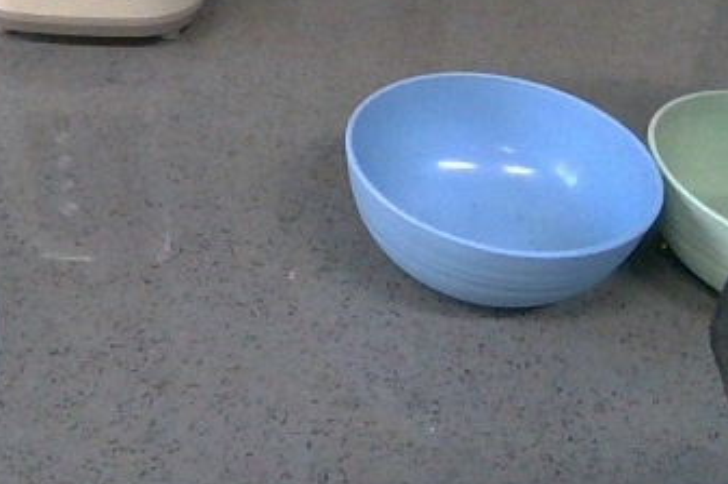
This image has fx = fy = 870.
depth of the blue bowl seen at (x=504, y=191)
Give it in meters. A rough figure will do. 0.41 meters.
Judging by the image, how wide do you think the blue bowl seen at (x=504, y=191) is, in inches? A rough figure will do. 5 inches.
